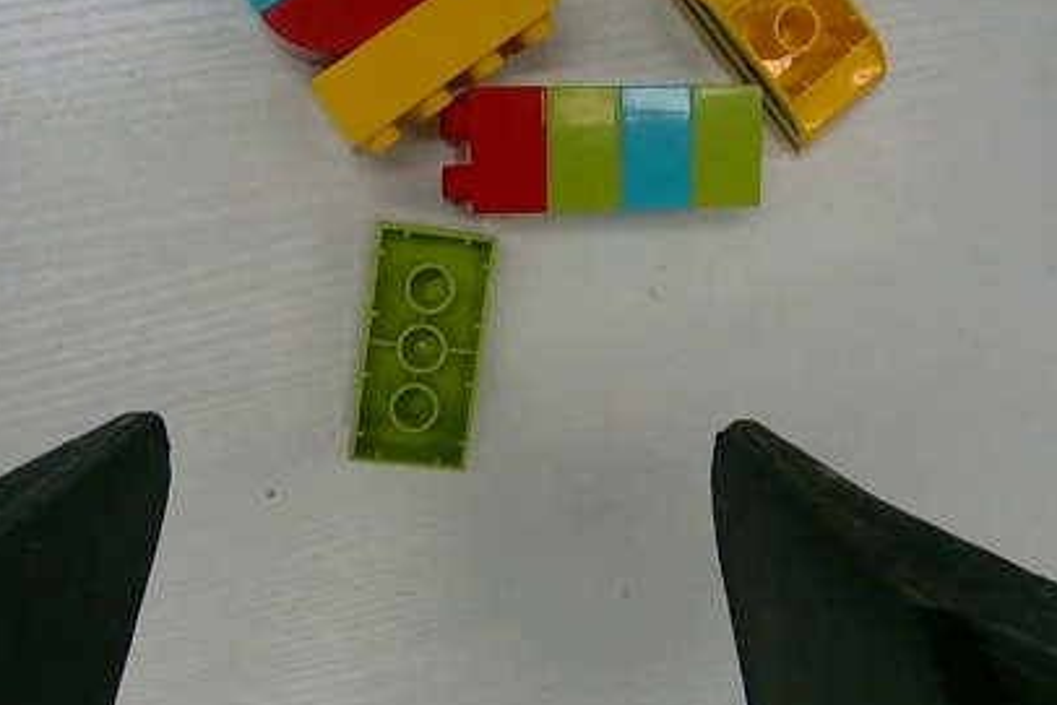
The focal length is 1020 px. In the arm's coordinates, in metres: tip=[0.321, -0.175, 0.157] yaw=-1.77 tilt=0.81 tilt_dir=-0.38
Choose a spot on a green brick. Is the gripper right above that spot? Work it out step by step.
Green brick: at (423, 334)
Where the gripper would land: (364, 346)
Error right in the image ≈ 0.016 m
Error up in the image ≈ 0.003 m
Image right, in the arm's axes = (cos(yaw), sin(yaw)) = (cos(-1.77), sin(-1.77)) = (-0.198, -0.980)
Image up, in the arm's axes = (-sin(yaw), cos(yaw)) = (0.980, -0.198)
Move = error right * image right + error up * image up = 0.016 * (-0.198, -0.980) + 0.003 * (0.980, -0.198) = (0.000, -0.016) m
New position = tip + move = (0.321, -0.175) + (0.000, -0.016) = (0.321, -0.191) m
Distance to move = sqrt(0.000^2 + (-0.016)^2) = 0.016 m
Lined up (within 0.02 m)? 0.016 < 0.02, so yes
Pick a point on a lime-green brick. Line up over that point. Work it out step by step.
Lime-green brick: at (587, 162)
Where the gripper would land: (364, 346)
Error right in the image ≈ 0.055 m
Error up in the image ≈ 0.048 m
Image right, in the arm's axes = (cos(yaw), sin(yaw)) = (cos(-1.77), sin(-1.77)) = (-0.198, -0.980)
Image up, in the arm's axes = (-sin(yaw), cos(yaw)) = (0.980, -0.198)
Move = error right * image right + error up * image up = 0.055 * (-0.198, -0.980) + 0.048 * (0.980, -0.198) = (0.036, -0.063) m
New position = tip + move = (0.321, -0.175) + (0.036, -0.063) = (0.357, -0.238) m
Distance to move = sqrt(0.036^2 + (-0.063)^2) = 0.073 m
Lined up before moving (within 0.02 m)? 0.073 >= 0.02, so no
